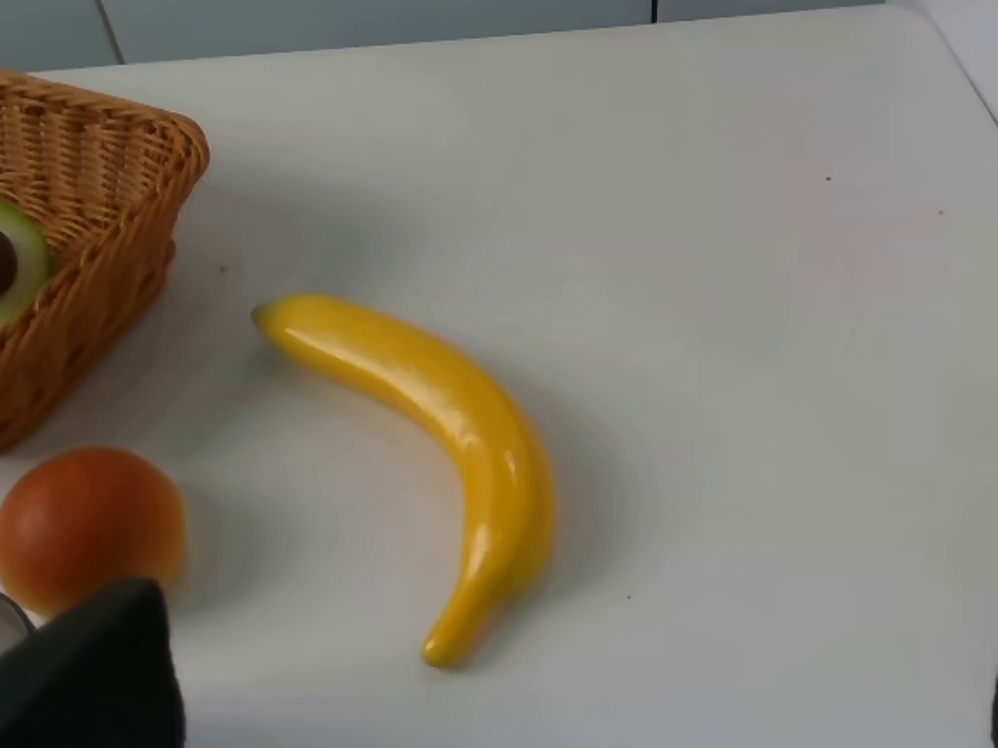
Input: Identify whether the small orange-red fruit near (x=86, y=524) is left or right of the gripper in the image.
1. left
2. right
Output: 1
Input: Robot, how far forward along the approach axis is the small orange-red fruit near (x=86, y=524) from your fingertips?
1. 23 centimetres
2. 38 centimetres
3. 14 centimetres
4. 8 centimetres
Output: 1
